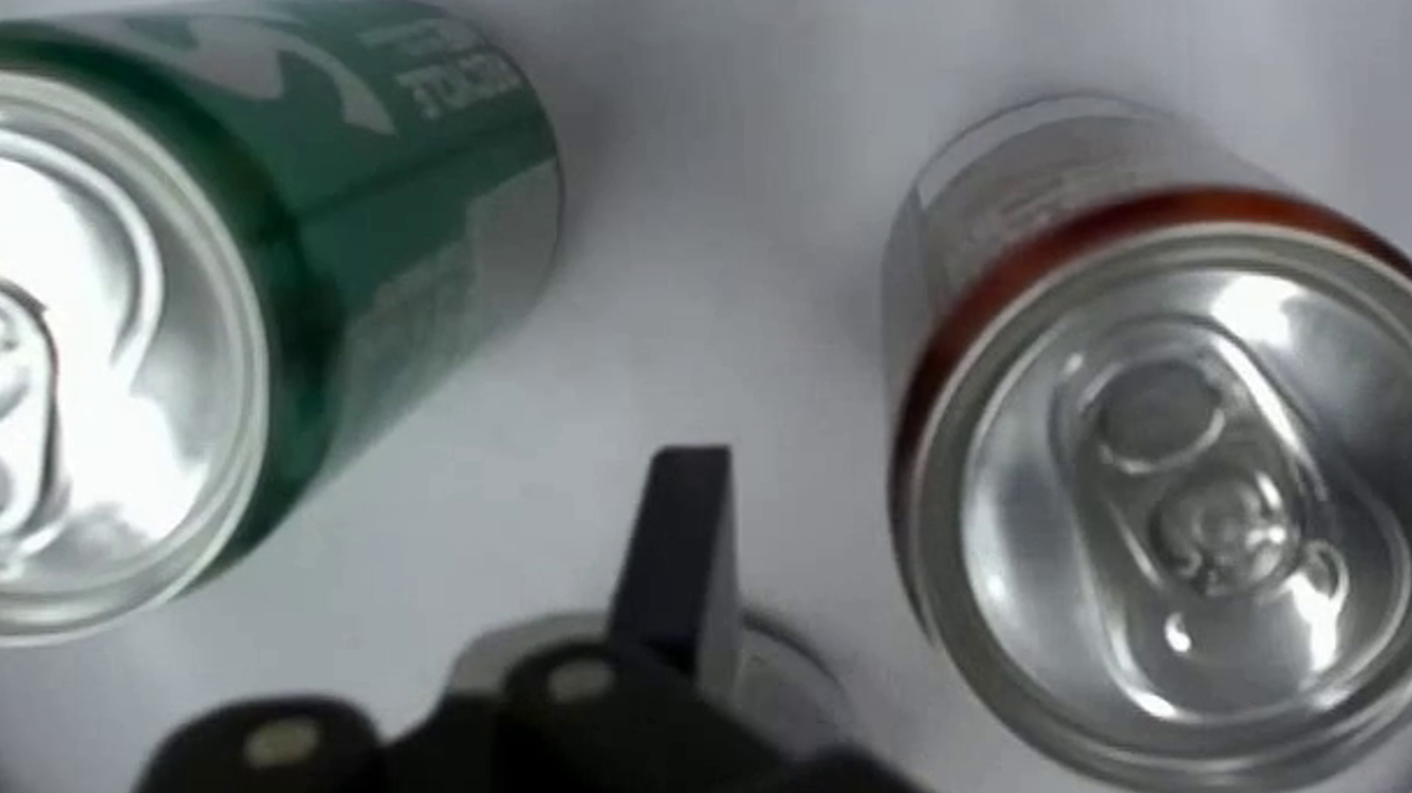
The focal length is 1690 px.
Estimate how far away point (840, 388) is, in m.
0.255
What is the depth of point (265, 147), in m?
0.156
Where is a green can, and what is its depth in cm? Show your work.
Position in the image: (105, 249)
Edge pixels: (99, 17), (155, 601)
Span in pixels = √((155 - 99)² + (601 - 17)²) = 587 px
True span ≈ 5.3 cm
Distance = focal length × true span / span in pixels = 1690 × 5.3 / 587 = 15.3 cm
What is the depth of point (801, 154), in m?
0.248
